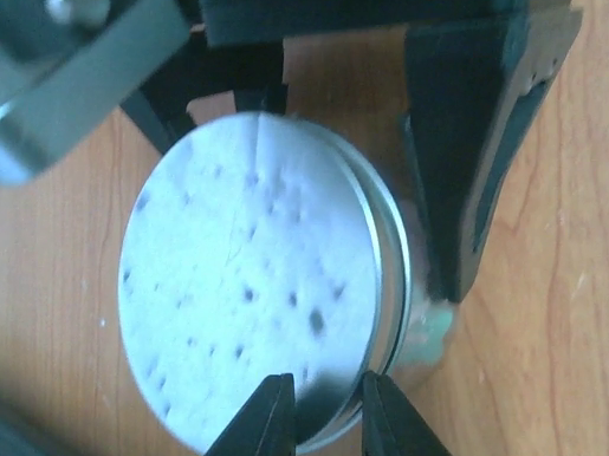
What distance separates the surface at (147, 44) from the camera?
7.0 centimetres.
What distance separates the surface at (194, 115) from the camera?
21.5 centimetres.
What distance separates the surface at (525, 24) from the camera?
7.2 centimetres.
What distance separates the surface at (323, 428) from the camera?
9.2 centimetres.
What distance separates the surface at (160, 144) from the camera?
14.4 centimetres.
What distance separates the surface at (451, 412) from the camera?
14.3 centimetres.
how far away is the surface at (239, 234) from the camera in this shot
11.0 centimetres.
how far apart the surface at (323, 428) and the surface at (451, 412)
6.9 centimetres.
